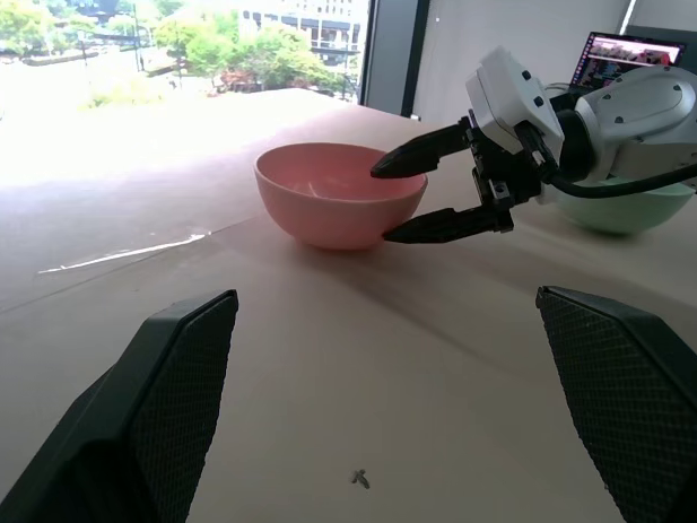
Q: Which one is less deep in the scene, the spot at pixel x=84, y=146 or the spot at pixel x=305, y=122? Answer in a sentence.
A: Comparing how far the spot at pixel x=84, y=146 and the spot at pixel x=305, y=122 are from the camera, the nearer is the spot at pixel x=84, y=146.
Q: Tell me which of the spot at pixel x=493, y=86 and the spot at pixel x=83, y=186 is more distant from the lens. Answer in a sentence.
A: Comparing the spot at pixel x=493, y=86 with the spot at pixel x=83, y=186, the object at greater depth is the spot at pixel x=83, y=186.
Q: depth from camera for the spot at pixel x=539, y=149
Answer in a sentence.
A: Measured from the camera, the spot at pixel x=539, y=149 is 23.5 cm away.
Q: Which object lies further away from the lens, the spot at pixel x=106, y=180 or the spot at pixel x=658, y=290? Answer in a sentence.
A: In this photo, of the spot at pixel x=106, y=180 and the spot at pixel x=658, y=290, the more distant one is the spot at pixel x=106, y=180.
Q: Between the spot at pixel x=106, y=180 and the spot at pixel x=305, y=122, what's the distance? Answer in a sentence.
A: The actual distance between the spot at pixel x=106, y=180 and the spot at pixel x=305, y=122 is close to 34.7 cm.
